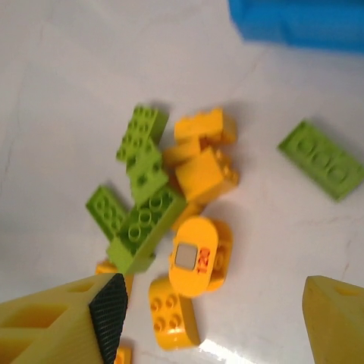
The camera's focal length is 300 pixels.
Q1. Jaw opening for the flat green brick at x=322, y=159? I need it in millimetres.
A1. Around 31mm across.

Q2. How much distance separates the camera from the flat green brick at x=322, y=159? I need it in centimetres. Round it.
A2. Around 23cm.

